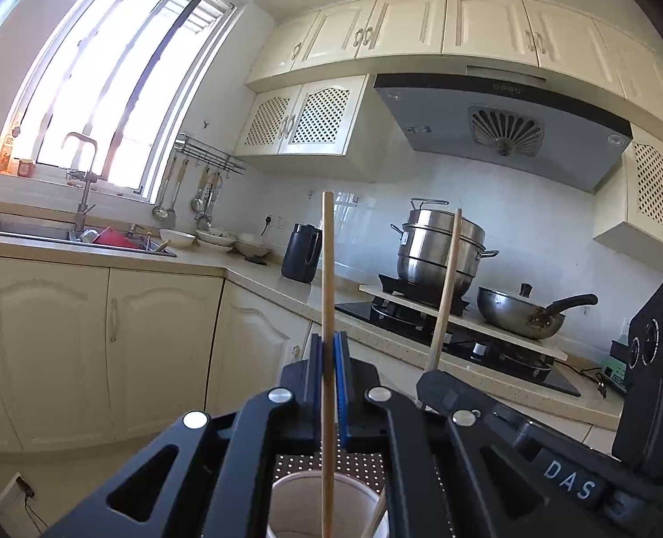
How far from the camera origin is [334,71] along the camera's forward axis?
1040mm

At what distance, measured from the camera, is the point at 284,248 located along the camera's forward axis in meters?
1.57

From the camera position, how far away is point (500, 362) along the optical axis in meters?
0.61

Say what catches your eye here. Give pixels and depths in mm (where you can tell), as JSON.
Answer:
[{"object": "wok", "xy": [522, 312], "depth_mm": 591}, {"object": "dark kettle", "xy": [300, 252], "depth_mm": 1096}, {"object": "stacked steel steamer pot", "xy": [441, 250], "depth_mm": 769}, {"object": "sink", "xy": [36, 230]}, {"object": "wooden chopstick", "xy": [328, 312], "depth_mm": 132}, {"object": "pink cup", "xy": [278, 520]}]

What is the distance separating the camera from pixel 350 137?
3.351 ft

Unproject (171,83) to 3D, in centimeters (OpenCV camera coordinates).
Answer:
(-84.9, -100.5, 102.0)

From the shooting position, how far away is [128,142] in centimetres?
96.1

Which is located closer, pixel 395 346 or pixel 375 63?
pixel 395 346

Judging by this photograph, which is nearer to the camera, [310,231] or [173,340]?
[173,340]

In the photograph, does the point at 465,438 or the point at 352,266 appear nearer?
the point at 465,438

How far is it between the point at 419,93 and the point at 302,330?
0.83m

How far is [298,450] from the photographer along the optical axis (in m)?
0.06

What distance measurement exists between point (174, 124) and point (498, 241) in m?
1.64

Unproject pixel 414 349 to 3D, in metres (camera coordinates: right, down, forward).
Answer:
(0.188, 0.183, 0.581)

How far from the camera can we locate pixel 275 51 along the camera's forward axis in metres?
1.19

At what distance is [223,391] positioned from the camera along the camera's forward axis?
0.94 m

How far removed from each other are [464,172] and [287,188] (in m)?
1.01

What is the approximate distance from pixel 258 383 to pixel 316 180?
111.4cm
